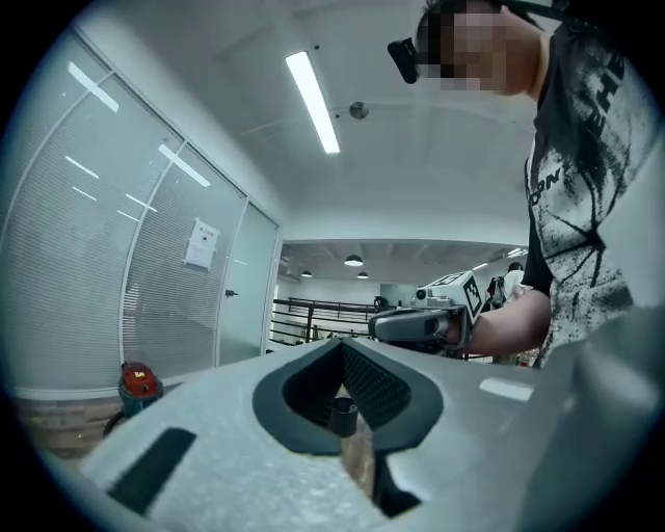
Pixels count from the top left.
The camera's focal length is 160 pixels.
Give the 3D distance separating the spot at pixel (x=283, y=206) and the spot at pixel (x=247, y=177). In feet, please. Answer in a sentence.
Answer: The Euclidean distance from the spot at pixel (x=283, y=206) to the spot at pixel (x=247, y=177) measures 3 ft.
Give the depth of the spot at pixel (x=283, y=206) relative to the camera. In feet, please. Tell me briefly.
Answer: The spot at pixel (x=283, y=206) sits 10 ft from the camera.
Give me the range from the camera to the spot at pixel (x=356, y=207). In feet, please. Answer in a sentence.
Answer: The estimated depth of the spot at pixel (x=356, y=207) from the camera is 9 ft.
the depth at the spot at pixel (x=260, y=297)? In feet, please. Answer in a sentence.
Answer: From where the picture was taken, the spot at pixel (x=260, y=297) is about 8 ft away.
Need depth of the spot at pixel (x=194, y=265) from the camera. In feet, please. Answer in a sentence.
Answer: The spot at pixel (x=194, y=265) appears at a camera distance of 4 ft.
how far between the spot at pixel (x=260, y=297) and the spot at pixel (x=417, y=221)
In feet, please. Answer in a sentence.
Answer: The segment joining the spot at pixel (x=260, y=297) and the spot at pixel (x=417, y=221) has a length of 10 ft.
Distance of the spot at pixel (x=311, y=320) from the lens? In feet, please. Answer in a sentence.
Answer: Seen from the camera, the spot at pixel (x=311, y=320) lies at a depth of 8 ft.
